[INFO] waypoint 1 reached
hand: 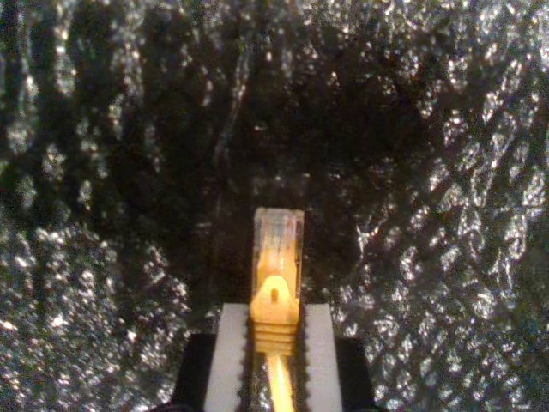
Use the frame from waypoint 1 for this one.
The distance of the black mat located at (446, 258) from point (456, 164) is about 3 cm.
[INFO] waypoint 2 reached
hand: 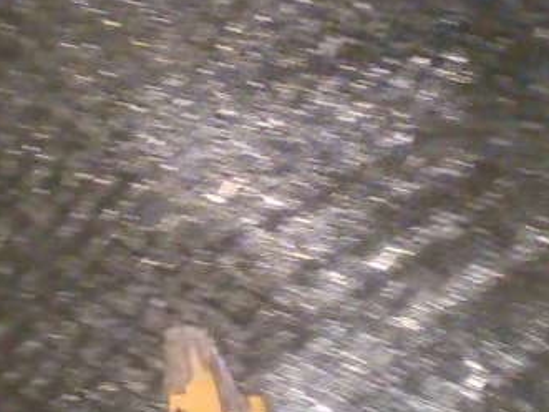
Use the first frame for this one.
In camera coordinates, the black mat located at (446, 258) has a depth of 14 cm.
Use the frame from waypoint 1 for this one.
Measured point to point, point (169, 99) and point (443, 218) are 7 cm apart.
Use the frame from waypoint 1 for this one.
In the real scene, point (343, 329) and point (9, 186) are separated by 9 cm, point to point.
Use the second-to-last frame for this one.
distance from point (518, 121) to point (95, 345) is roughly 12 cm
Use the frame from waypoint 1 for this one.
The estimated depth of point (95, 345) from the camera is 13 cm.
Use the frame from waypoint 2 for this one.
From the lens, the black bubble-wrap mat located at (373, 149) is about 31 cm away.
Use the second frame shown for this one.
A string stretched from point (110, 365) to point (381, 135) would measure 11 cm.
